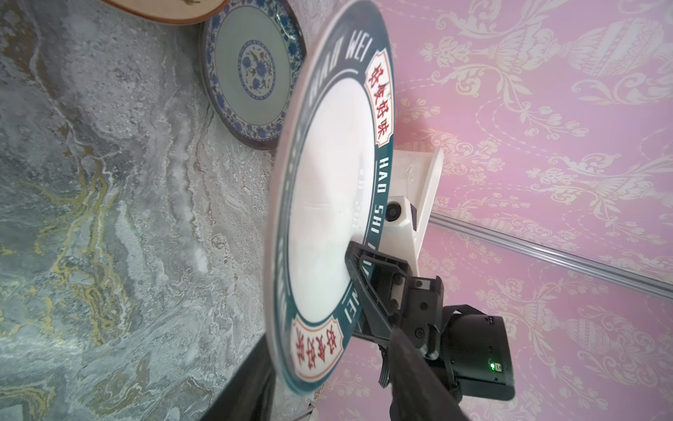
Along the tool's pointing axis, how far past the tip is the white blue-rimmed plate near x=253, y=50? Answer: 231 millimeters
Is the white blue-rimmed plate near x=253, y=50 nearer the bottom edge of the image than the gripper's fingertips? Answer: No
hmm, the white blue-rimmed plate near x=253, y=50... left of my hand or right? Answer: Left
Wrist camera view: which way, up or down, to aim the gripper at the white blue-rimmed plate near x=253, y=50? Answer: Up
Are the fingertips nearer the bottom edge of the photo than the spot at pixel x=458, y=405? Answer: No
